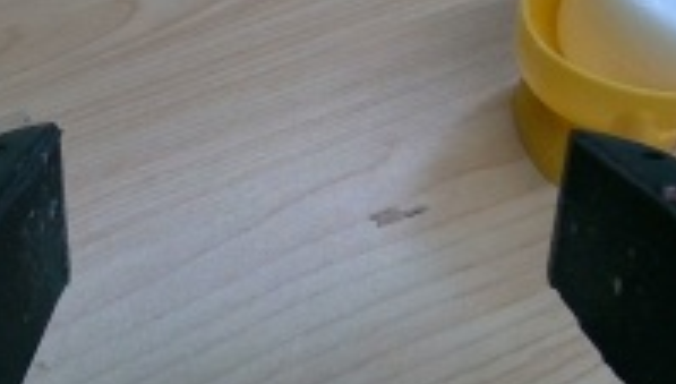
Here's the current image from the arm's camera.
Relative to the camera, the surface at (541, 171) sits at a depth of 25.1 centimeters.
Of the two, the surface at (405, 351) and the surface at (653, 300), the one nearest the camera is the surface at (653, 300).
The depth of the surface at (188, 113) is 23.4 centimeters.
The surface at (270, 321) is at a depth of 20.4 centimeters.
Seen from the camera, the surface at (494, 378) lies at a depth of 21.0 centimeters.
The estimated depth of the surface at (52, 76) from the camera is 23.0 centimeters.
